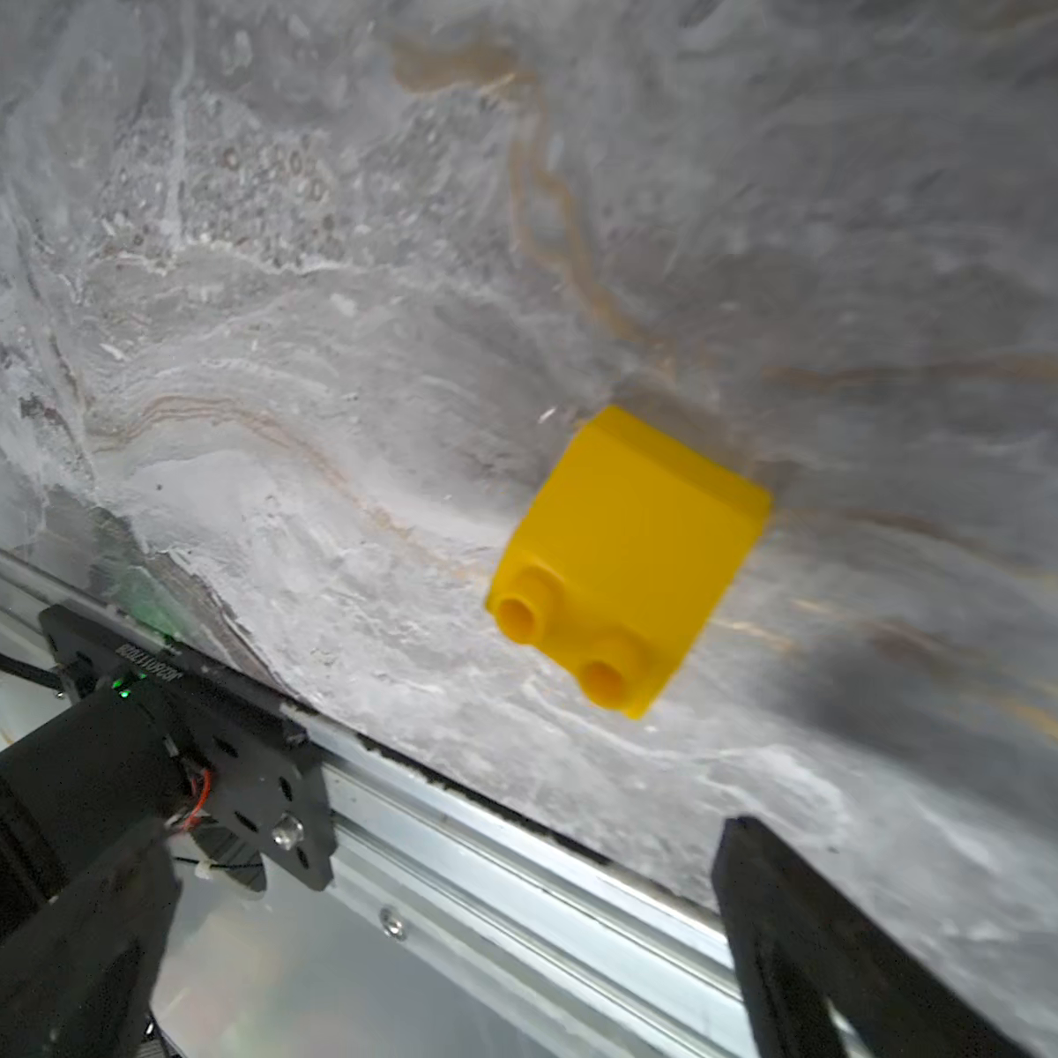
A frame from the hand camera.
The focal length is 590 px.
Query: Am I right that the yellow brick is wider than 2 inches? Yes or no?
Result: No.
